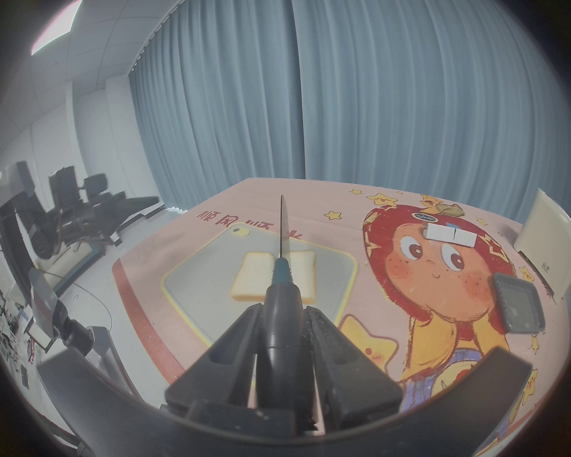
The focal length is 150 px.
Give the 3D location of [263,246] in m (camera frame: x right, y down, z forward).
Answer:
(-0.038, 0.029, 0.257)

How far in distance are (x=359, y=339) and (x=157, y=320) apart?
0.24 m

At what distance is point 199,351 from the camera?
0.12 meters

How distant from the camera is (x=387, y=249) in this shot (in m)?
0.22

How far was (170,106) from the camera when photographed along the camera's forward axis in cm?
121.8

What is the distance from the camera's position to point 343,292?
170 mm

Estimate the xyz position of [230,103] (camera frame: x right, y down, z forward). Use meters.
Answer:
(-0.437, -1.003, 0.991)

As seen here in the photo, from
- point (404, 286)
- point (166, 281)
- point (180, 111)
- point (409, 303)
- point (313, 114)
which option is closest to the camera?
point (409, 303)

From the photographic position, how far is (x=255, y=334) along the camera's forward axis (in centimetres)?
6.5

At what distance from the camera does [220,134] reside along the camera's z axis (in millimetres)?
1199

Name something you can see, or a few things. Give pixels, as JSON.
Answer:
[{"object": "dark square tray", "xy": [519, 303]}, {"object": "toaster", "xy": [550, 239]}]

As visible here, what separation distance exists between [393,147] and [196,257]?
3.341 ft

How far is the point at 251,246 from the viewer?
25.8cm

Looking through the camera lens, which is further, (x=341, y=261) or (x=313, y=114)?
(x=313, y=114)

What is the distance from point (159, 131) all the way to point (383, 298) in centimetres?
268.2

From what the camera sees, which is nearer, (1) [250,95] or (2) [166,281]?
(2) [166,281]

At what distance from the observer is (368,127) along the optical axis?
713 millimetres

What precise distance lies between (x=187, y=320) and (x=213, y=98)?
1.58 metres
